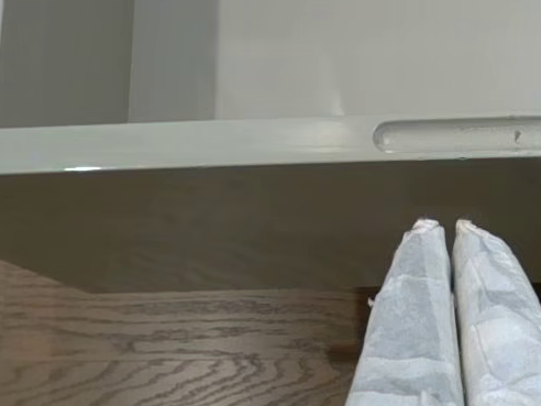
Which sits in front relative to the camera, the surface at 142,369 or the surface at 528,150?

the surface at 528,150

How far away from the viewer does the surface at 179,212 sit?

0.335 meters

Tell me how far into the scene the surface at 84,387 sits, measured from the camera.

0.891 meters

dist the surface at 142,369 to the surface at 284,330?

0.178 meters

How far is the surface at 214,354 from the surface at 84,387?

0.164 meters

